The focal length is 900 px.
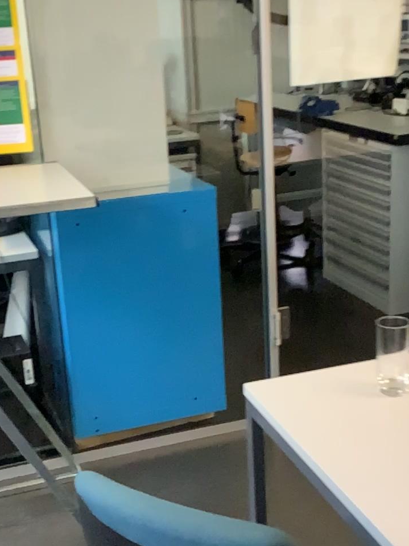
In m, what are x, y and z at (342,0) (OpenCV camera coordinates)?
(0.48, -0.95, 3.13)

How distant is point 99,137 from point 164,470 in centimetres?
116

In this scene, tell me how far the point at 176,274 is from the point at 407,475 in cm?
171

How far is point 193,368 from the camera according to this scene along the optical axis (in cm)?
333

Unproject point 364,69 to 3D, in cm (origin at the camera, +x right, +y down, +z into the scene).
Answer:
(56, -71, 315)

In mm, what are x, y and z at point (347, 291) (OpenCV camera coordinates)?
(757, 96, 4784)

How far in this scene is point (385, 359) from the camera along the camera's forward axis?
2033 millimetres

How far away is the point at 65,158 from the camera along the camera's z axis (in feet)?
9.68

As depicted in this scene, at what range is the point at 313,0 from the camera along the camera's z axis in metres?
3.20

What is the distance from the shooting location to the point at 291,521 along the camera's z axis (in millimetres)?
2938

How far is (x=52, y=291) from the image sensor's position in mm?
3034

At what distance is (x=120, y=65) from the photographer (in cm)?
293

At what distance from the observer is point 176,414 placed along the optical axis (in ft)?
11.0

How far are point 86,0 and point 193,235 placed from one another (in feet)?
2.88

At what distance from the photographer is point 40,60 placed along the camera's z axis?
2.83m

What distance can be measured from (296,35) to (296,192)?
5.68 ft
